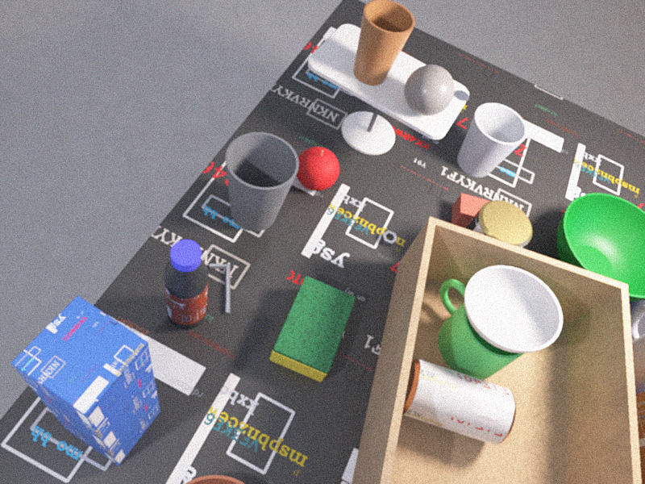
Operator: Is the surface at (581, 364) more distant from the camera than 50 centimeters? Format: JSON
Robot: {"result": true}
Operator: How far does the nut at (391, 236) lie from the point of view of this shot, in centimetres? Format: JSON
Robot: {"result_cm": 77.9}
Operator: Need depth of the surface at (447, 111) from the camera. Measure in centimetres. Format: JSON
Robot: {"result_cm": 76.7}
